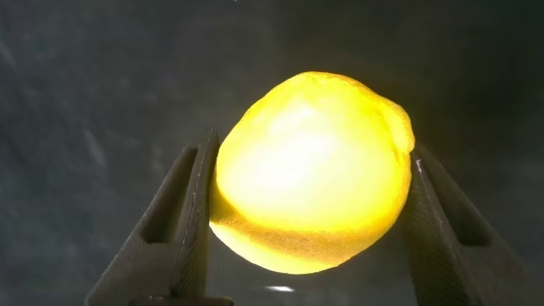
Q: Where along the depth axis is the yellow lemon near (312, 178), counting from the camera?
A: 3.8 in.
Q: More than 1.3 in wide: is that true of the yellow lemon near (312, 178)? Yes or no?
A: Yes.
